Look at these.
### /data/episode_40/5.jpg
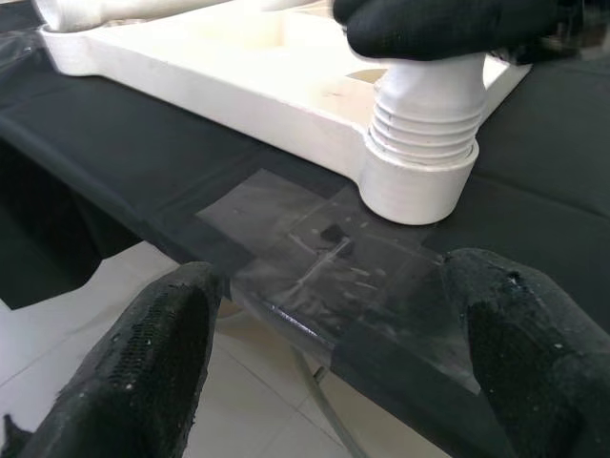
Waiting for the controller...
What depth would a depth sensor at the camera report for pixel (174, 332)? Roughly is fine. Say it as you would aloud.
seventy millimetres
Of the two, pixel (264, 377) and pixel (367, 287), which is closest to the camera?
pixel (367, 287)
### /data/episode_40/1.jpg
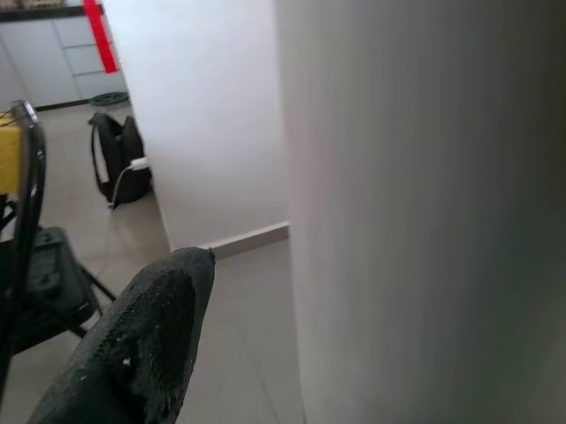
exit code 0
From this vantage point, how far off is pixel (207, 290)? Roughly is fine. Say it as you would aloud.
eighty-seven millimetres
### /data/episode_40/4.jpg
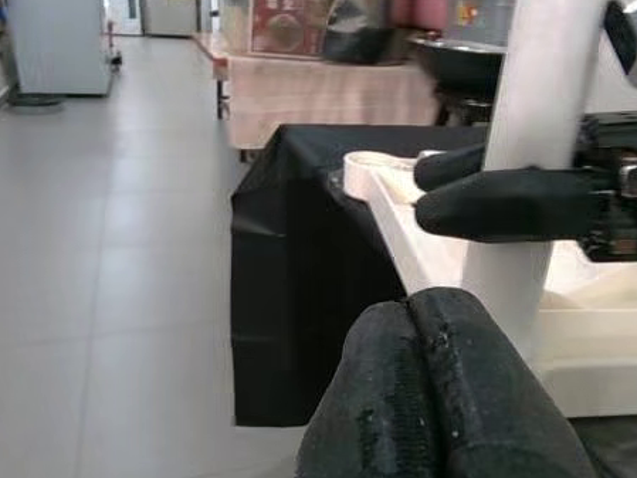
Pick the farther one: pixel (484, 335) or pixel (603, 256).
pixel (603, 256)
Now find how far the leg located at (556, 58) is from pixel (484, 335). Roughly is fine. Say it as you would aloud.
one hundred sixty-seven millimetres
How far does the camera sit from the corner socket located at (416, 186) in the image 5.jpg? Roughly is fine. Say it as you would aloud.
one hundred ninety-six millimetres
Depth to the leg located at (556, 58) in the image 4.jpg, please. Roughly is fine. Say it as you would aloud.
two hundred five millimetres
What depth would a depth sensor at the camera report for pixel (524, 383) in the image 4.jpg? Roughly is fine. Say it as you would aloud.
sixty-five millimetres
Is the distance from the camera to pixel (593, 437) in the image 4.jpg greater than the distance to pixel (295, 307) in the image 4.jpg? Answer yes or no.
no
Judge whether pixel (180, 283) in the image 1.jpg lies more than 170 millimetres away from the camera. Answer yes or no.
no
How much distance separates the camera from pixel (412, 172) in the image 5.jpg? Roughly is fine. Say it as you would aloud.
one hundred ninety millimetres
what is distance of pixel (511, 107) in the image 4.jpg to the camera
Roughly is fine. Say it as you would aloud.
two hundred eighteen millimetres
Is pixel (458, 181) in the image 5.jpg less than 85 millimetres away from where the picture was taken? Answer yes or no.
no
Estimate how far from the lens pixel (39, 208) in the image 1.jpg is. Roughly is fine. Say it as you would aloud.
five hundred thirty-two millimetres
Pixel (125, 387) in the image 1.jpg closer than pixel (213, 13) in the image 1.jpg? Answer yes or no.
yes
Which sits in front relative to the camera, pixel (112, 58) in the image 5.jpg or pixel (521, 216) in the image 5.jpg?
pixel (521, 216) in the image 5.jpg
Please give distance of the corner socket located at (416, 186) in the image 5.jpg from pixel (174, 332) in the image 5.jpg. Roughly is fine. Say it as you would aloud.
one hundred fifty-three millimetres
